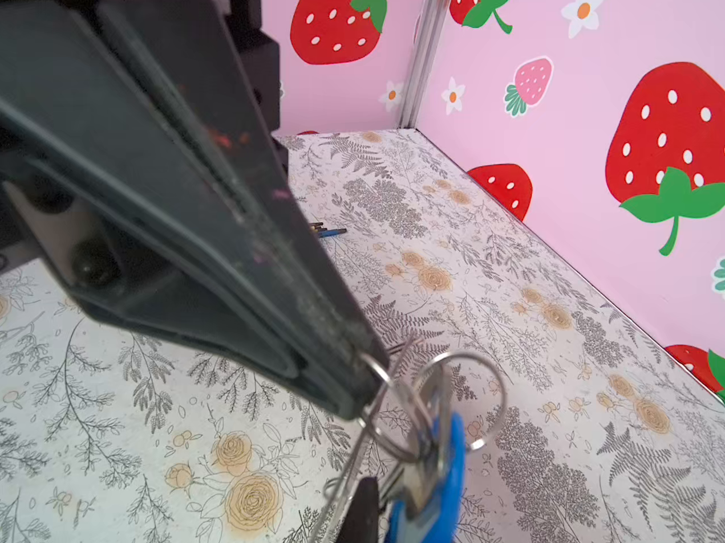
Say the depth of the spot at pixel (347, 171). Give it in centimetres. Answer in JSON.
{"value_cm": 64.6}

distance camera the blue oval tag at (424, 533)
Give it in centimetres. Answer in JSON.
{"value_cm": 7.0}

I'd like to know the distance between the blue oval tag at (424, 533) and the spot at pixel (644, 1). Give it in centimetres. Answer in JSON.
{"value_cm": 64.1}

